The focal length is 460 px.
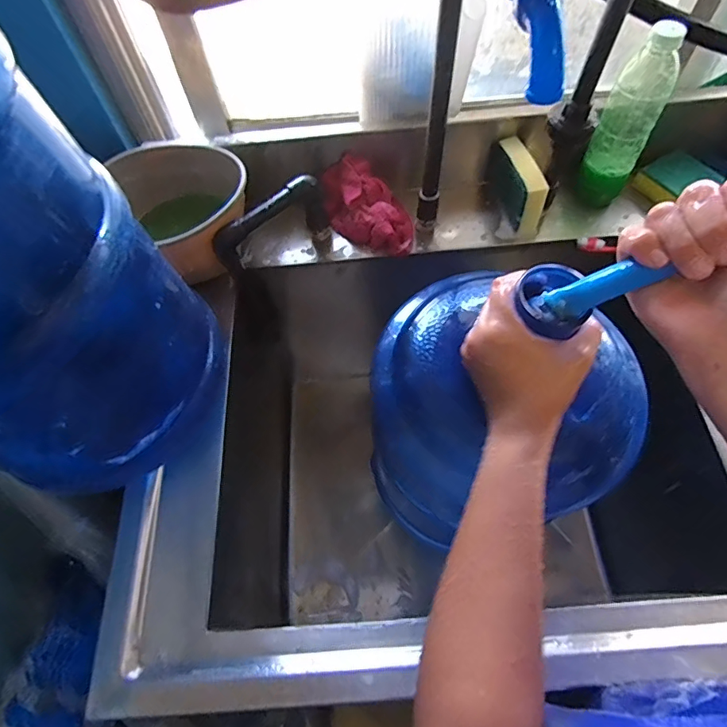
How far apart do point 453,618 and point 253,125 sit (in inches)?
28.15

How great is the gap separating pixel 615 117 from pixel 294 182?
38.1 centimetres

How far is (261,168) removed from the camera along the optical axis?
24.22 inches

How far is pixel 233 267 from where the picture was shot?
1.918 feet

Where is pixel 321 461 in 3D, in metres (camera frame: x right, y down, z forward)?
(-0.075, 0.173, 0.822)

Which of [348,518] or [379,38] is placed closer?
[379,38]

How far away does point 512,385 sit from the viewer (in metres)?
0.34

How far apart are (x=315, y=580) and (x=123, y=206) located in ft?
2.06

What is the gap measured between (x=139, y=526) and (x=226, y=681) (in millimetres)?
170

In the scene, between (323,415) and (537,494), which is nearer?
(537,494)

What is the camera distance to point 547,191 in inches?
22.07

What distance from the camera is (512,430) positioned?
0.34m

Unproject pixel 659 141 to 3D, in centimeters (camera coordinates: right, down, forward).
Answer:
(41.5, -31.2, 65.3)

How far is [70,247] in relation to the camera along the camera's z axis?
34.6 centimetres

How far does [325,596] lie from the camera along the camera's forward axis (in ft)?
2.44

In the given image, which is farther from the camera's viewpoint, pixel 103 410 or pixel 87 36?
pixel 87 36

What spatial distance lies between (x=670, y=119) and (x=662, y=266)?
1.647 feet

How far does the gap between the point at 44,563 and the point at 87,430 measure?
0.29m

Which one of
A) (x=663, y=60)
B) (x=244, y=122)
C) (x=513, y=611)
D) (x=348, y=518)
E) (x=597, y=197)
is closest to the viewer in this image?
(x=513, y=611)

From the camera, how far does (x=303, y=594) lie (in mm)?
742

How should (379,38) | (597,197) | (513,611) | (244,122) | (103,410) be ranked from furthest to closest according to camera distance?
(244,122) → (597,197) → (379,38) → (103,410) → (513,611)

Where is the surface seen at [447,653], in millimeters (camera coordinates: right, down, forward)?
(53, 183, 293)

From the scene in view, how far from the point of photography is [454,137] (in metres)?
0.65
